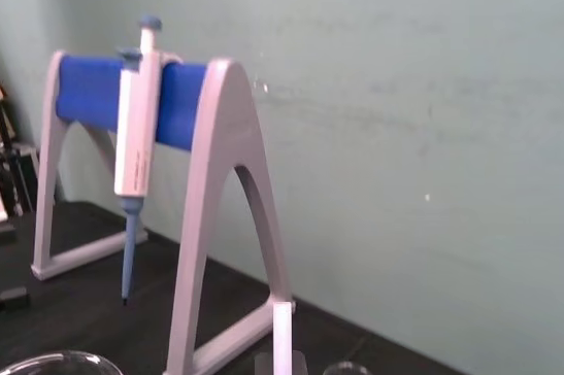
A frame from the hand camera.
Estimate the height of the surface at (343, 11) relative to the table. 316 millimetres
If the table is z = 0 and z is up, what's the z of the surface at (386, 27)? 294 millimetres
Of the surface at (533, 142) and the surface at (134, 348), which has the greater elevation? the surface at (533, 142)
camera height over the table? 292 millimetres
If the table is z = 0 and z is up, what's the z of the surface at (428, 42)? 274 millimetres
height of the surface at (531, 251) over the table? 18 millimetres
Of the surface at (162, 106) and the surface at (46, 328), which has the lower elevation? the surface at (46, 328)
